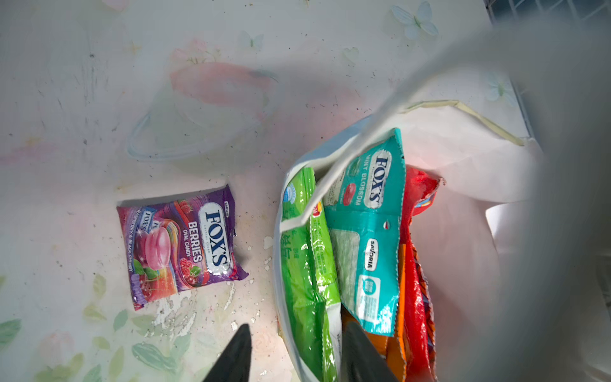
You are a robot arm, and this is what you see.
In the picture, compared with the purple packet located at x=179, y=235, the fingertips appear lower.
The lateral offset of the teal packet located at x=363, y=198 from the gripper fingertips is 4.6 cm to the right.
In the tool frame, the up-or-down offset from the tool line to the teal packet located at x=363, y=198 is 2.4 cm up.
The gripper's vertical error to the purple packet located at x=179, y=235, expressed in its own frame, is 8.2 cm down.
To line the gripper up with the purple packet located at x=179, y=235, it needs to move 16.6 cm to the left.
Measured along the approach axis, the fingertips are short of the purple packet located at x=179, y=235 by 18.6 cm.
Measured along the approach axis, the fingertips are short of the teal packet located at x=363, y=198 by 7.3 cm.
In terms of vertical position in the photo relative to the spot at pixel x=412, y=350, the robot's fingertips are further up.
